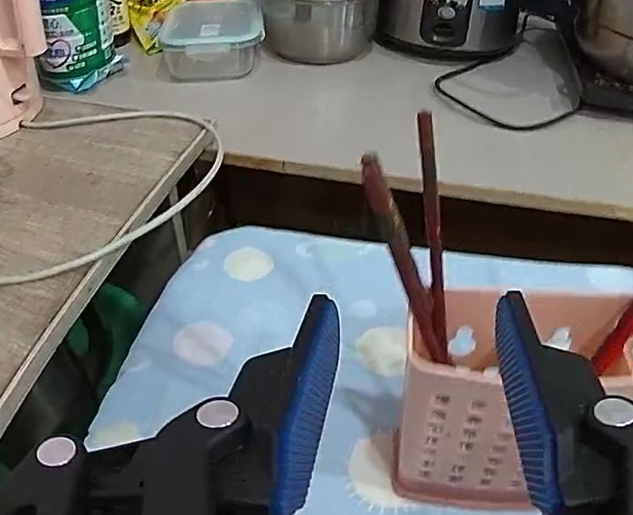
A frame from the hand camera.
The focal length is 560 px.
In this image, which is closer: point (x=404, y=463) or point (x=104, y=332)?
Point (x=404, y=463), it seems.
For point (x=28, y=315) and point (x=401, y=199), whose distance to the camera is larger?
Point (x=401, y=199) is the more distant one.
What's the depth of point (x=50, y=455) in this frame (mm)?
It's about 76mm away.
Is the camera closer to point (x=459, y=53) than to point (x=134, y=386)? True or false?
false
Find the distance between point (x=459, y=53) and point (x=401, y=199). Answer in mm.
Best guess: 318mm.
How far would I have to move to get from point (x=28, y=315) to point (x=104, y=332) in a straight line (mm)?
310mm or so.
